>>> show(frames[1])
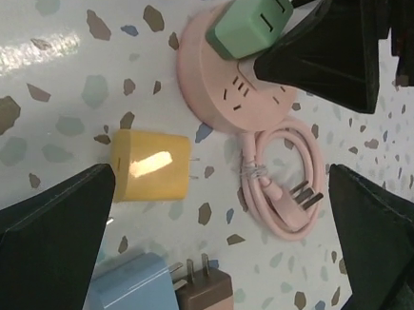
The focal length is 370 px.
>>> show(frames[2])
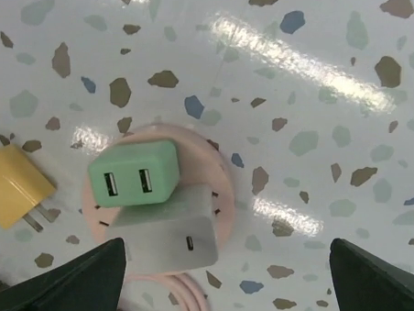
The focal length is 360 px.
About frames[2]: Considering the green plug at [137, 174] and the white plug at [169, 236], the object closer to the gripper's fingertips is the white plug.
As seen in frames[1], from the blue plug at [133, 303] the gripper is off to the right.
